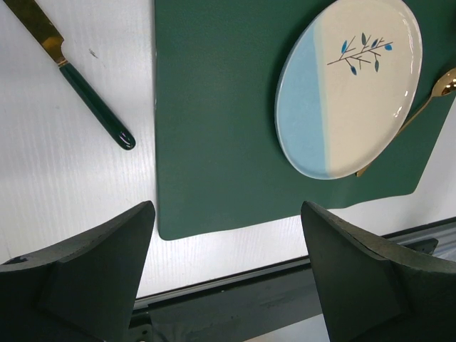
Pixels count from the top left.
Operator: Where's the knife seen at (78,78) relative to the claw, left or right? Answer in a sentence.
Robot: Horizontally, the knife seen at (78,78) is offset from the gripper to the left.
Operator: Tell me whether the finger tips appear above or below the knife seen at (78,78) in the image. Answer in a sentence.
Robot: The finger tips appear below the knife seen at (78,78) in the image.
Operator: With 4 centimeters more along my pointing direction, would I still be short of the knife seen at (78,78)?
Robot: yep
